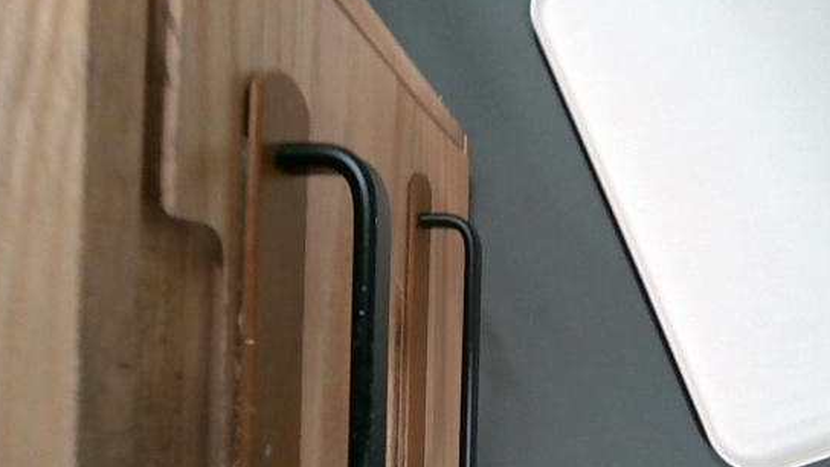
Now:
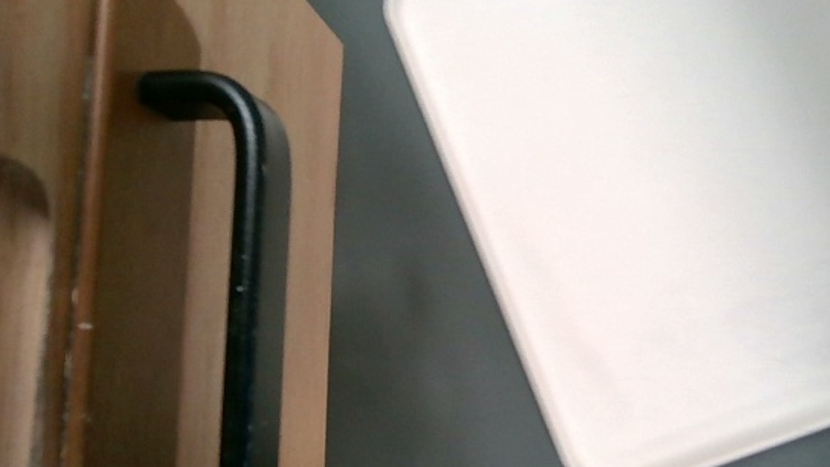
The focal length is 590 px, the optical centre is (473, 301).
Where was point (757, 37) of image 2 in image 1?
out of view
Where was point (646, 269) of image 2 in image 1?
[789, 263]
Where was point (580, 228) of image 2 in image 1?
[724, 224]
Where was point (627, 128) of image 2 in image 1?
[772, 129]
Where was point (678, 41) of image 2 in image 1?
[824, 44]
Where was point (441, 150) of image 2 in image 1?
[587, 148]
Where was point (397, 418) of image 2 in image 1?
[544, 403]
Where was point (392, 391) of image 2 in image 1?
[539, 377]
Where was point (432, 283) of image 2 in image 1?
[578, 275]
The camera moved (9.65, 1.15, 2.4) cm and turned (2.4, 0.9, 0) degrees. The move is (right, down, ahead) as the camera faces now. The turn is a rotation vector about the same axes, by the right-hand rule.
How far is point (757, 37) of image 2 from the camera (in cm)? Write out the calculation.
In image 1: out of view, so can't triangulate
Estimated depth: about 36.3 cm
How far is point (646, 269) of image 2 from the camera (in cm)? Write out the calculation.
In image 1: (789, 263)
Lens distortion: small
Corrected for the turn = (789, 263) rotated by (-2.4, -0.9, 0) degrees = (777, 288)
Shift in x = 777 - 646 = 131 px
Pixels from centre = 777 - 473 = 304 px
Depth = (focal length * move right - pixels from centre * move ahead) / shift = (590 * 9.65 - 304 * 2.4) / 131 = (5693.5 - 729.6) / 131 = 4963.9 / 131 = 37.9 cm
